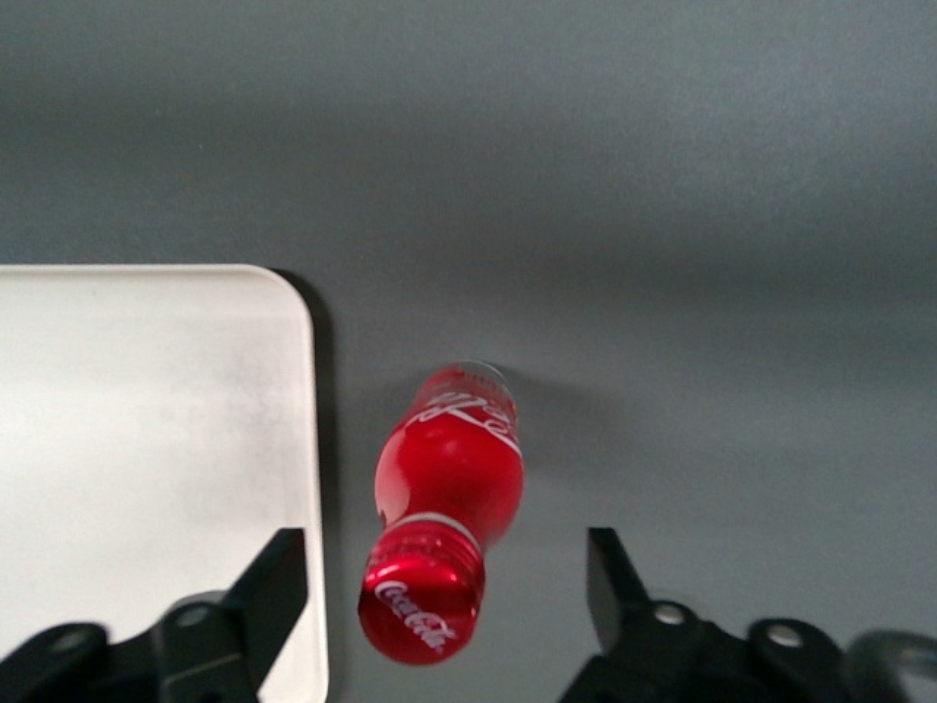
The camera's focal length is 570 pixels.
How far is the bottle located at (447, 506) displaced vertically from the end effector's aim, in the end effector frame?
Answer: Up by 0.7 in.
